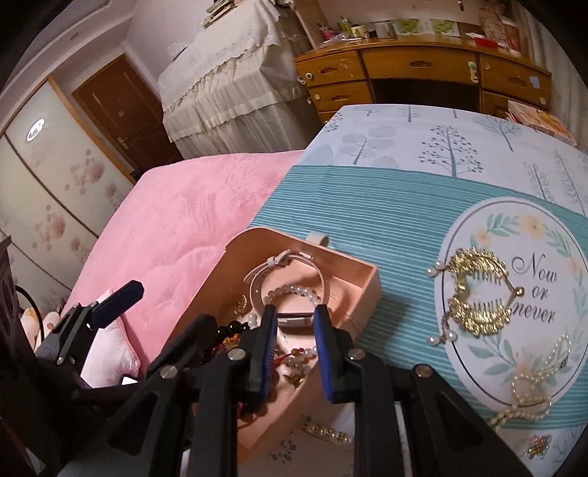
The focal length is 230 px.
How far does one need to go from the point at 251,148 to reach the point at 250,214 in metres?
1.076

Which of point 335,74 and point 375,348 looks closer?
point 375,348

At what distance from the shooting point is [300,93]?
3.236 ft

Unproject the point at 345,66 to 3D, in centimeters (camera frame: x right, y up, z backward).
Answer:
(22.2, 81.8, -71.5)

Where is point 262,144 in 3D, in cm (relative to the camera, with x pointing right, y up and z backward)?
(-20.6, 69.8, -131.6)

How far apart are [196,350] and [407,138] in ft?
1.101

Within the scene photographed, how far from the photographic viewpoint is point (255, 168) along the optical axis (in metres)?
0.619

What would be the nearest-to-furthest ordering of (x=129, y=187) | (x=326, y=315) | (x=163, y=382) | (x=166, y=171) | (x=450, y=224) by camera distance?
(x=163, y=382) < (x=326, y=315) < (x=450, y=224) < (x=166, y=171) < (x=129, y=187)

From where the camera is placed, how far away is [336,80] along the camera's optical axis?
2.629 ft

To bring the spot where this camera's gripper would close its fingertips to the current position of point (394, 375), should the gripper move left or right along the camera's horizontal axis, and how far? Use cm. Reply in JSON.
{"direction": "right", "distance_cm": 3.5}

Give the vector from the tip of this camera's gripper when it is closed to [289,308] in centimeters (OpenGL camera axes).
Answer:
(-0.6, -1.2, -6.3)

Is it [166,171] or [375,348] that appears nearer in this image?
[375,348]

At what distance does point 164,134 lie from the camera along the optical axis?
7.737ft

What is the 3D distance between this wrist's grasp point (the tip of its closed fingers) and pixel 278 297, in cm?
7.5

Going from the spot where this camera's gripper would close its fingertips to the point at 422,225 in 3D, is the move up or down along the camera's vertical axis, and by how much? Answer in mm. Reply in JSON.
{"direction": "up", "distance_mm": 62}

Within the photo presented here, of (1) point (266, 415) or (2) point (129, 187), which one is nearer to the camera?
(1) point (266, 415)

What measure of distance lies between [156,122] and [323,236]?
327.6cm

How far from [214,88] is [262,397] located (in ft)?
5.096

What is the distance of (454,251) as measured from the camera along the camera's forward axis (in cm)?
15.7

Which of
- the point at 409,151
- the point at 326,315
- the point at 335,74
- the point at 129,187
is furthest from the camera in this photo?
the point at 129,187

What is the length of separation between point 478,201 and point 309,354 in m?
0.217

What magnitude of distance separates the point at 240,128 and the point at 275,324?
1457mm

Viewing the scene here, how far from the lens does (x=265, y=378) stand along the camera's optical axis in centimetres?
7.2

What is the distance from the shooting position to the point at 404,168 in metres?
0.230

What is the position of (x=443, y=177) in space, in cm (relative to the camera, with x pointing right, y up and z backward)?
(16.5, 8.4, -20.1)

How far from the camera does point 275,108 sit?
1.009m

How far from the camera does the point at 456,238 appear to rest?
0.531ft
